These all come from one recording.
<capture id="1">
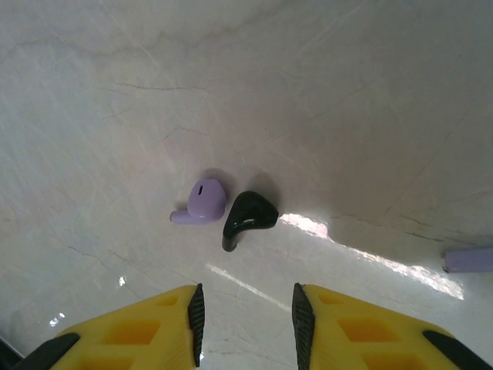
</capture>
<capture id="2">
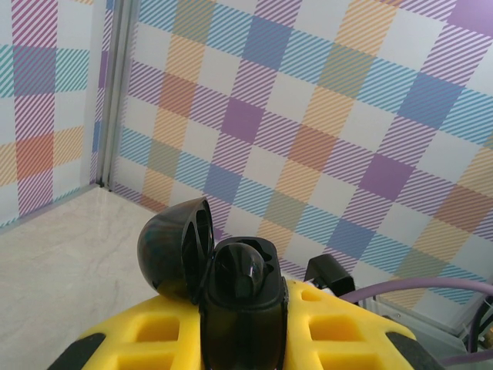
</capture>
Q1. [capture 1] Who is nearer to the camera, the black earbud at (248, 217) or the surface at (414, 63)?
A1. The surface at (414, 63)

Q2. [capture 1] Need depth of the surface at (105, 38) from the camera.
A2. Roughly 11.7 cm

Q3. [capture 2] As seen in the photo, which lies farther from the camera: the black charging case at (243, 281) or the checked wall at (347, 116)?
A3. The checked wall

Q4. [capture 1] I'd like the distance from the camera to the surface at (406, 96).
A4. Roughly 7.9 cm

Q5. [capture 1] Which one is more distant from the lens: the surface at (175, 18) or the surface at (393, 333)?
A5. The surface at (175, 18)

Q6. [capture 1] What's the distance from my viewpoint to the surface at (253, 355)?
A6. Roughly 14.8 cm

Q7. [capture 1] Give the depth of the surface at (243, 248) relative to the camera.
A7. Roughly 12.5 cm

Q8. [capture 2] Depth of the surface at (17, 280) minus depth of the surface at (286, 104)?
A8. Roughly -16.9 cm

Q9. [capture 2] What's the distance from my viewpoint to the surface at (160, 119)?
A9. Roughly 78.3 cm

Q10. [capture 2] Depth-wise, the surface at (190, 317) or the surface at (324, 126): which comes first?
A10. The surface at (190, 317)

